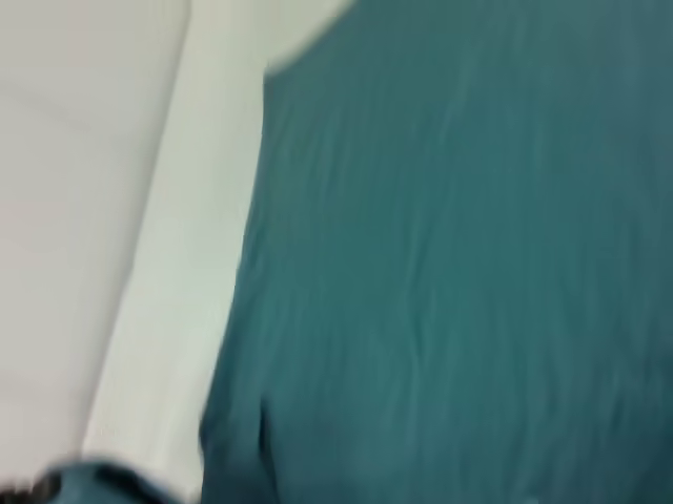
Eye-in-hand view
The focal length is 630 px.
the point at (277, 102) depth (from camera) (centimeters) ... 72.5
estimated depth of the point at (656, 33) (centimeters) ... 34.9
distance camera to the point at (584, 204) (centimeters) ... 35.2
